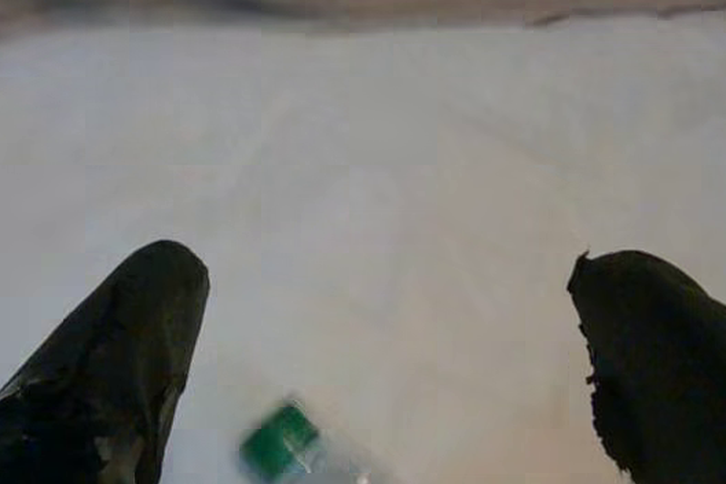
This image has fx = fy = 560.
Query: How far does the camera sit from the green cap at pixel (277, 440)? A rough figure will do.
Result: Its depth is about 24 centimetres.
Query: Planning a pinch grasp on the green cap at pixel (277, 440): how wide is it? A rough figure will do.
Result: Somewhere near 3 centimetres.
